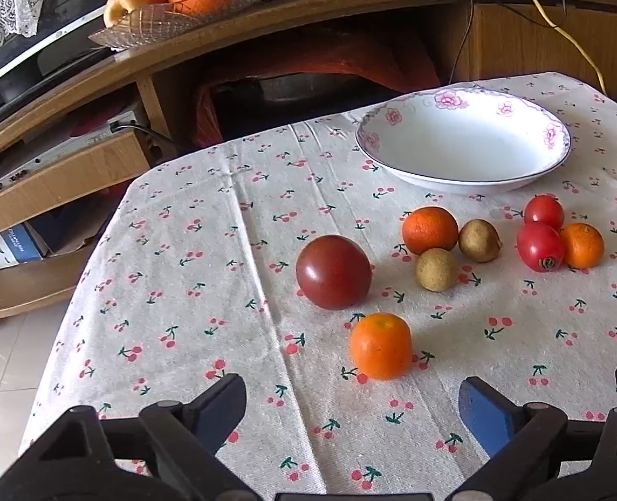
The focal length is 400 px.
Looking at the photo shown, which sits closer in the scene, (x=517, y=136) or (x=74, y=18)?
(x=517, y=136)

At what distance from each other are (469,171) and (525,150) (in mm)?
60

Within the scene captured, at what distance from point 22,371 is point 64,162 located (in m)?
0.468

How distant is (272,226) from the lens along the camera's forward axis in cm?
30.1

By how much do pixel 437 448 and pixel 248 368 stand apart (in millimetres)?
106

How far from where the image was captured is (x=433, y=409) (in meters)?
0.169

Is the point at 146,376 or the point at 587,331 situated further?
the point at 146,376

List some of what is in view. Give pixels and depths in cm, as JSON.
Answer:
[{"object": "cherry-print tablecloth", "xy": [243, 248], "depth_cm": 28.7}, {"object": "wooden TV stand", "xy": [297, 22], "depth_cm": 40.2}, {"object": "dark red tomato", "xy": [333, 271], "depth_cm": 20.7}]

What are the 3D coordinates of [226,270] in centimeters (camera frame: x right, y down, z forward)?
(-5.6, 1.3, 27.3)

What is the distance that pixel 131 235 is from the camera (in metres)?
0.334

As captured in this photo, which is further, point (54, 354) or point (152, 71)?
point (152, 71)

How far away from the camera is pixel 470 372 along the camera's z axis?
0.179 m

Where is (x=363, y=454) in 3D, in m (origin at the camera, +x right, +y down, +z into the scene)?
(0.023, 0.090, 0.160)

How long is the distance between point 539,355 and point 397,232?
0.128 meters

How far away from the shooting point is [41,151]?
47.2cm

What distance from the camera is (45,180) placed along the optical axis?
43.6 centimetres

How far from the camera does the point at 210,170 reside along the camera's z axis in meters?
0.389

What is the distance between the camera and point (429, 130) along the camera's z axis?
0.354 metres
